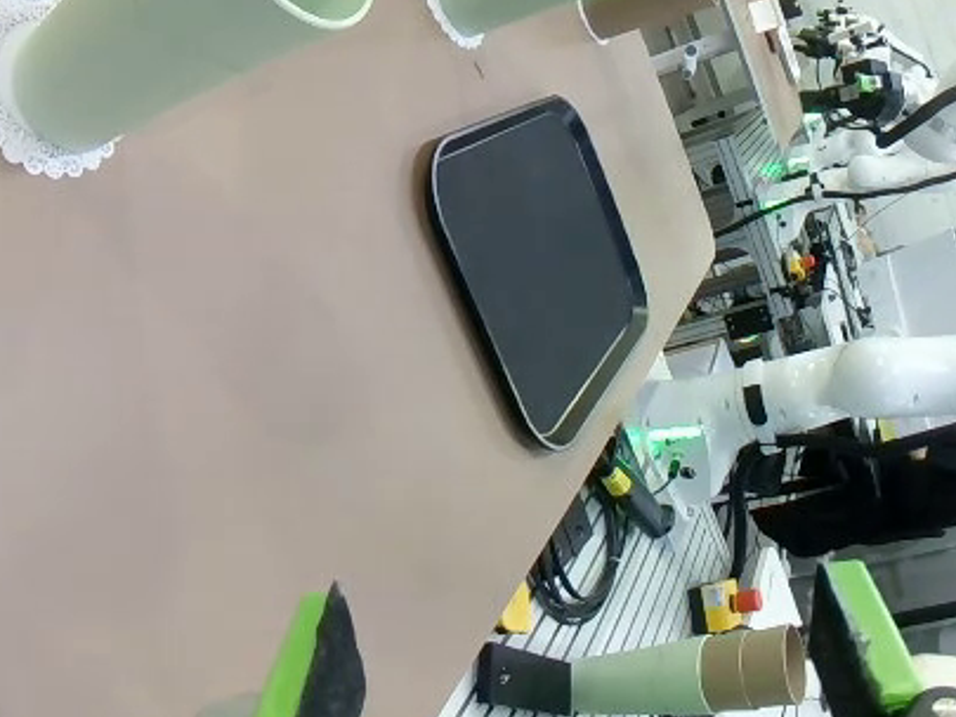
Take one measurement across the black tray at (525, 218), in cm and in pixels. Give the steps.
Actual span: about 27.3 cm
Edge pixels: (487, 123), (598, 399)
Apparent span = sqrt((598 - 487)^2 + (399 - 123)^2) = 297 px
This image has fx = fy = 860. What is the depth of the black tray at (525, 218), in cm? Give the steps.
Depth = focal length * actual span / apparent span = 860 * 27.3 / 297 = 79.1 cm
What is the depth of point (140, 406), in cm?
34.0
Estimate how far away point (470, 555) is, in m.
0.547
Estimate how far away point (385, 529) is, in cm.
47.7
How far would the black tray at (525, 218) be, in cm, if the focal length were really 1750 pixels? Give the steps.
Depth = focal length * actual span / apparent span = 1750 * 27.3 / 297 = 160.9 cm
